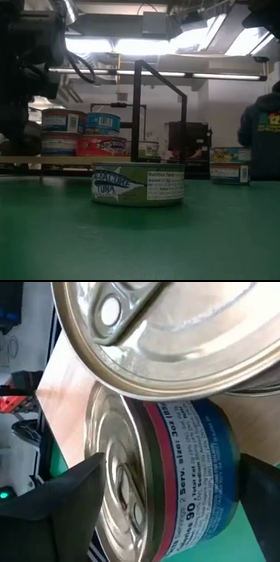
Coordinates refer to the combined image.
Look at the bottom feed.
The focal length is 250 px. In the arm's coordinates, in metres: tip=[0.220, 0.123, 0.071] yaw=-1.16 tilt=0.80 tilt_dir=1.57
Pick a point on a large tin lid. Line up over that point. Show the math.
Large tin lid: at (206, 329)
Spot straight below the gripper: (168, 467)
Gap right in the picture ≈ 0.044 m
Gap up in the picture ≈ 0.040 m
Picture right, in the arm's axes = (cos(yaw), sin(yaw)) = (cos(-1.16), sin(-1.16)) = (0.399, -0.917)
Picture up, in the arm's axes = (-sin(yaw), cos(yaw)) = (0.917, 0.399)
Move = gap right * picture right + gap up * picture up = 0.044 * (0.399, -0.917) + 0.040 * (0.917, 0.399) = (0.054, -0.024) m
New position = tip + move = (0.220, 0.123) + (0.054, -0.024) = (0.274, 0.099) m
Distance to move = sqrt(0.054^2 + (-0.024)^2) = 0.059 m
Lined up before the move (within 0.02 m)? 0.059 >= 0.02, so no
